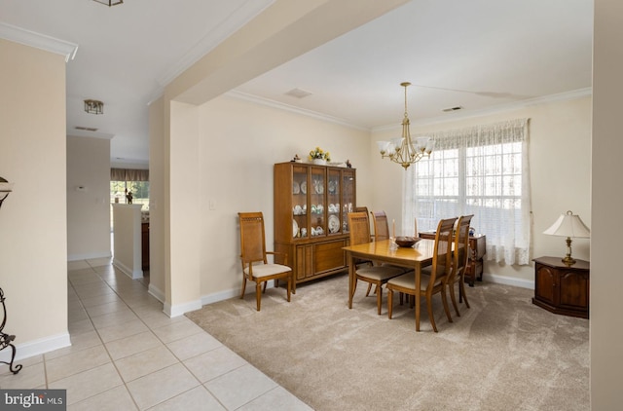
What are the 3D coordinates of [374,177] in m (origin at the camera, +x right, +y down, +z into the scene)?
(1.24, -0.55, 6.11)

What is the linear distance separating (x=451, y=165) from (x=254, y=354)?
4138mm

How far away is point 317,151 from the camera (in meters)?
4.75

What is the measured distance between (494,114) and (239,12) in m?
4.07

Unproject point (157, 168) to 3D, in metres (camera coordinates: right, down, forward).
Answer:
(-1.97, -0.48, 3.94)

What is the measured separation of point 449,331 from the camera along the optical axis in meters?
2.97

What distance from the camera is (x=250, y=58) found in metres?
2.31

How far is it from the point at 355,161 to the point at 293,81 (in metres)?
2.54

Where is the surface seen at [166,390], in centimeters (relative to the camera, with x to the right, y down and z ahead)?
(-98, 125, 210)

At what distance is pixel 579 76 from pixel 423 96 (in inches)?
64.3

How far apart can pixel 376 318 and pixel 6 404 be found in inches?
116

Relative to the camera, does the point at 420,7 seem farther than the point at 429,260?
No

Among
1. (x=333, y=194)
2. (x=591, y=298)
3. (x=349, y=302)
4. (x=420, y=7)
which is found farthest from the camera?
(x=333, y=194)

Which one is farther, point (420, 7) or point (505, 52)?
point (505, 52)

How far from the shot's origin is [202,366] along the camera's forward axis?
238 cm

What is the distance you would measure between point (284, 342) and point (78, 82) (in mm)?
3594

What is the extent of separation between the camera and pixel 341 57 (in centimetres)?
294

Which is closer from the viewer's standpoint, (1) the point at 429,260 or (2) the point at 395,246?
(1) the point at 429,260

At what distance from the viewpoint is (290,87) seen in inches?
147

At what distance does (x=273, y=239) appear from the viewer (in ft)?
14.8

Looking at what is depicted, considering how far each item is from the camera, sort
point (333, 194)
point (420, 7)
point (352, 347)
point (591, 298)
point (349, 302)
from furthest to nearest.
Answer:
point (333, 194)
point (349, 302)
point (352, 347)
point (420, 7)
point (591, 298)

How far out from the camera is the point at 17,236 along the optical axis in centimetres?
245

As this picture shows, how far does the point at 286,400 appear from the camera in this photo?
1984 mm
